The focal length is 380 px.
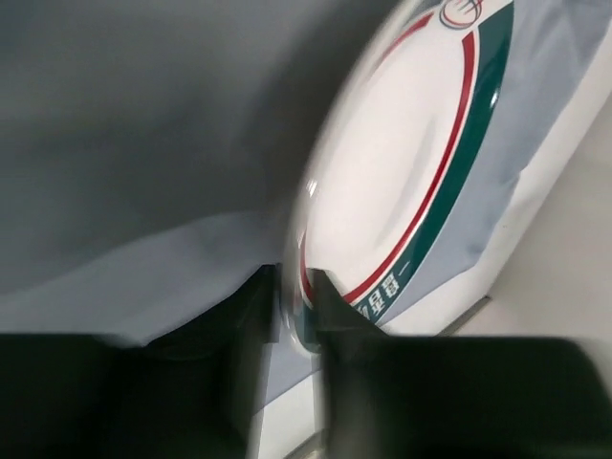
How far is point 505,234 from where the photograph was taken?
0.54m

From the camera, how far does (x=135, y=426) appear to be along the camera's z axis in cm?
4.7

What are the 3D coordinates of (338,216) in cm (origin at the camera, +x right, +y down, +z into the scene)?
(1.6, -0.8, 19.1)

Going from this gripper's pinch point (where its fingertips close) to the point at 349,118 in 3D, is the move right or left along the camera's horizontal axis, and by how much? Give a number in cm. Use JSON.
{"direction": "right", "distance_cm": 2.5}

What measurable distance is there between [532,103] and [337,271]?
0.24 meters

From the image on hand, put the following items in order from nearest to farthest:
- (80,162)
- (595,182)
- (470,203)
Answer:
(80,162) < (470,203) < (595,182)

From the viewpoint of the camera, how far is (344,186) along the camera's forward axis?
183mm

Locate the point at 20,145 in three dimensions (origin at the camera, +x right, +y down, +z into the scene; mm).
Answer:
(-72, -22, 93)

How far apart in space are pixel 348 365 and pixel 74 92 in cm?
9.7

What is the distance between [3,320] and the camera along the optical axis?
0.12m

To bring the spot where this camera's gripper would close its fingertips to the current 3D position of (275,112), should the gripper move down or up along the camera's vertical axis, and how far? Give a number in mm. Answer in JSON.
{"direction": "up", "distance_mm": 62}

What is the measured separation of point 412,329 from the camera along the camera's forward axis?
1.581 feet

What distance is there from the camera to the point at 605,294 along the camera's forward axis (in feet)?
2.08

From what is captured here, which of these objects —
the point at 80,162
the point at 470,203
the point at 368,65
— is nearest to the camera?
the point at 80,162

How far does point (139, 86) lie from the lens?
10.4 centimetres

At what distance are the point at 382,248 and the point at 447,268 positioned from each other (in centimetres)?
21.4

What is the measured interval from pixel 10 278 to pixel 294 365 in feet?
0.69

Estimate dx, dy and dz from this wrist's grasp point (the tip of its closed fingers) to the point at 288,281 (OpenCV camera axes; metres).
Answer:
(-0.001, 0.004, 0.008)

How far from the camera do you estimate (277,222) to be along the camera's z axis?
17.7cm

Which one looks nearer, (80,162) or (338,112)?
(80,162)

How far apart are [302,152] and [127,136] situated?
7.4 centimetres

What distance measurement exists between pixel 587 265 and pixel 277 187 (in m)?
0.69

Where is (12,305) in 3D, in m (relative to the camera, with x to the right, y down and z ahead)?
(-0.091, 0.022, 0.115)

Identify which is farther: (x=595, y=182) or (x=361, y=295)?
(x=595, y=182)

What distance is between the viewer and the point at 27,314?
0.393 feet

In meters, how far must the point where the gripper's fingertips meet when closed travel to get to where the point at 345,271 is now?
0.08

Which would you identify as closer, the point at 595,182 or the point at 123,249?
the point at 123,249
